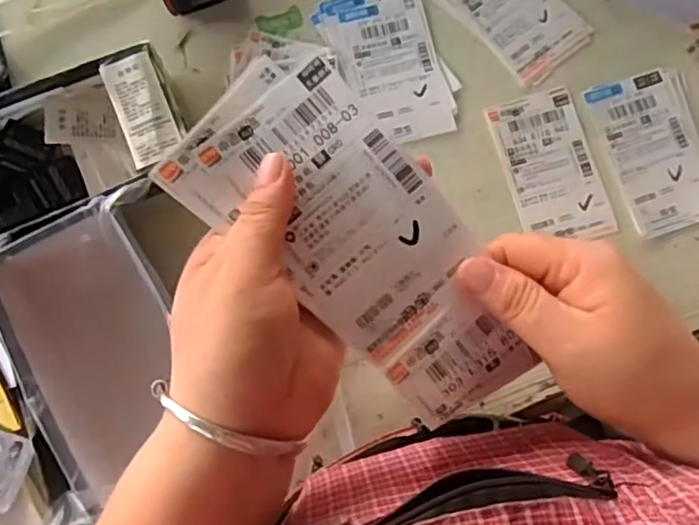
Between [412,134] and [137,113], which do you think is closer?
[137,113]

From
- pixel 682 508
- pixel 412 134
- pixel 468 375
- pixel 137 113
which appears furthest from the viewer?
pixel 412 134

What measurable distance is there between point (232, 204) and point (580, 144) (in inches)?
14.57

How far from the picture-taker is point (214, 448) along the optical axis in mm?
243

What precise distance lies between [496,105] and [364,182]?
0.996ft

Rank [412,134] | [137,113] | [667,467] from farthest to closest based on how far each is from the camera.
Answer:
[412,134]
[137,113]
[667,467]

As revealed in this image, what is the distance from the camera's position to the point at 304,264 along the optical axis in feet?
0.93

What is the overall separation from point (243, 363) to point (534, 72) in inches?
16.70

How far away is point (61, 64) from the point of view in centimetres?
54.9

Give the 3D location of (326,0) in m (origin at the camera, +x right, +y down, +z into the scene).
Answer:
(-0.021, -0.236, 0.558)

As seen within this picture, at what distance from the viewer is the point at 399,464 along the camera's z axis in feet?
1.05

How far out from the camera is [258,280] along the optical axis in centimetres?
24.8

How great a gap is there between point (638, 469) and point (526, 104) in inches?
14.32

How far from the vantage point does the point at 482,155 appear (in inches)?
21.09

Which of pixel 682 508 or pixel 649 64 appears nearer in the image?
pixel 682 508

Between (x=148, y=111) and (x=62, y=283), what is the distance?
0.15 m

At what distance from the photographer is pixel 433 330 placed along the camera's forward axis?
28.9cm

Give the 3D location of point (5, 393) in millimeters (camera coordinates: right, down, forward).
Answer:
(-255, 97, 459)

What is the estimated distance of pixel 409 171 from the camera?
0.934 ft

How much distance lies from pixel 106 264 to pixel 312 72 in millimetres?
283

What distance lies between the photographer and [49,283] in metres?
0.48

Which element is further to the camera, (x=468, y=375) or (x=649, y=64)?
(x=649, y=64)

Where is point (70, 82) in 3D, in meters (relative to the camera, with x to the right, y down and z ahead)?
(-0.227, -0.146, 0.505)
